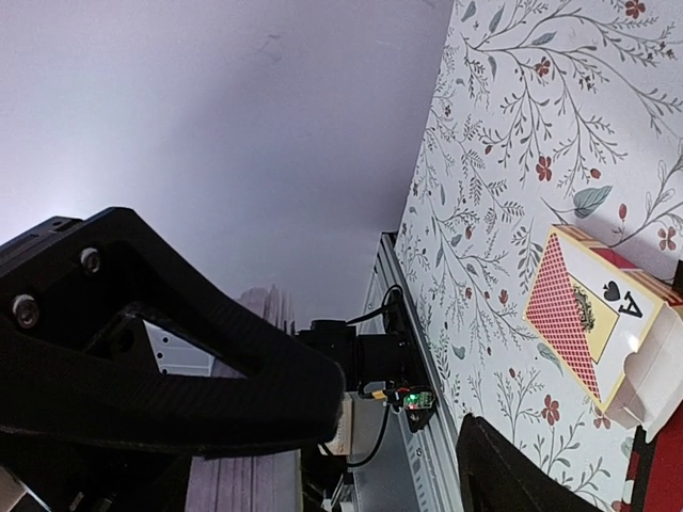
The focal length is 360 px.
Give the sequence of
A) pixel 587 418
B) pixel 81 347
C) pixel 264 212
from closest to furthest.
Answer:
pixel 81 347 < pixel 587 418 < pixel 264 212

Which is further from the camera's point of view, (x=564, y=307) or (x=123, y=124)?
(x=123, y=124)

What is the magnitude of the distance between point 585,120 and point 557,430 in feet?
0.64

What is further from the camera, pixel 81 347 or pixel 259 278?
pixel 259 278

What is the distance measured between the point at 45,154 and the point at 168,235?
0.26m

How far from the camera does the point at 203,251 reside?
1.962 ft

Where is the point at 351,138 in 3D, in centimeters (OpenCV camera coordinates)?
(1.2, -16.6, 50.5)

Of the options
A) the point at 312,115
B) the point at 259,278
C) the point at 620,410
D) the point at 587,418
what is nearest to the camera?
the point at 620,410

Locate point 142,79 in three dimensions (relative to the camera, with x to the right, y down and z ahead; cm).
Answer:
(-27.1, -23.5, 40.2)

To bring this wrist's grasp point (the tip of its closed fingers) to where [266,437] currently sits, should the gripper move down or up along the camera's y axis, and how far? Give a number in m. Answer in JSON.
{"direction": "up", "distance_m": 0.023}

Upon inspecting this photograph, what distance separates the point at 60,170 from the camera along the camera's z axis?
1.490 feet

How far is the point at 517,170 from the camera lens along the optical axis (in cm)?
25.2

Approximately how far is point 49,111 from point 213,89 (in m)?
0.27

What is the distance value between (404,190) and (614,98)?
42.2cm

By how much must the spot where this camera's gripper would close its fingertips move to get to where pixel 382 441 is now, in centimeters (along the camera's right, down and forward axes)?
(6.3, 25.5, 44.8)

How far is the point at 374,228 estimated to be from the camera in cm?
61.1

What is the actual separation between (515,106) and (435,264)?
0.20 m

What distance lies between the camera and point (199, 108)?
1.457 ft

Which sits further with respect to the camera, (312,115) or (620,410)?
(312,115)

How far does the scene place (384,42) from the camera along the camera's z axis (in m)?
0.42

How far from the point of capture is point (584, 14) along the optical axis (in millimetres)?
160

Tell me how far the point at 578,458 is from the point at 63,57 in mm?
687

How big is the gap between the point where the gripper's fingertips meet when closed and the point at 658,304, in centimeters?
13.4

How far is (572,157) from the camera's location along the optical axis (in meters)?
0.19

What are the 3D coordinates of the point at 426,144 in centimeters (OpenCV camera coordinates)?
(10.2, -13.5, 42.8)

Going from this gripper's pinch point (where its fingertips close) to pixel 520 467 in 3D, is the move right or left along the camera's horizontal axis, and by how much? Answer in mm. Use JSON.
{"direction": "right", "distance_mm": 36}

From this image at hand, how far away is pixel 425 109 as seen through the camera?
0.48 meters
